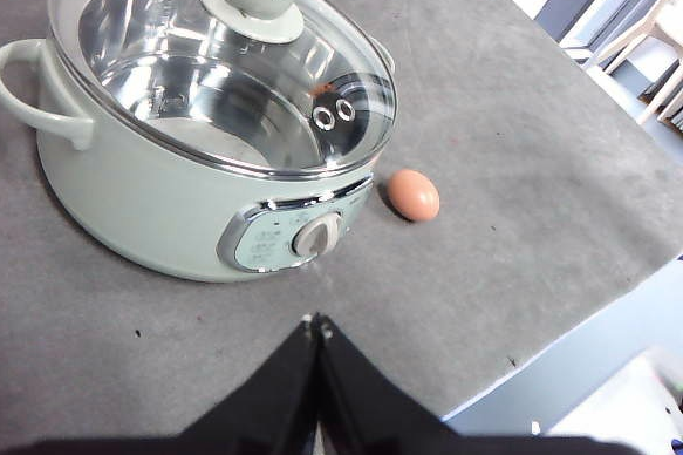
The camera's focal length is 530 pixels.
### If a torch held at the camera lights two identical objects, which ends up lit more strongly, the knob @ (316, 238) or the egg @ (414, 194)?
The knob.

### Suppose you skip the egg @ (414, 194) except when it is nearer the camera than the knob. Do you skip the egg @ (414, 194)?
Yes.

